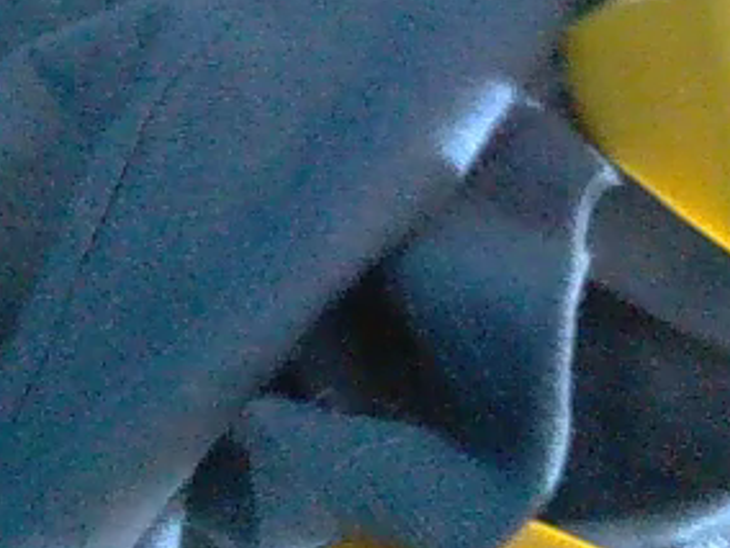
Taking depth into account, what's the distance between the spot at (600,135) and the spot at (356,235)? Round it. 4 centimeters
The spot at (646,83) nearer to the lens than the spot at (52,16)? yes
is the camera less than 6 centimeters away from the spot at (613,86) no
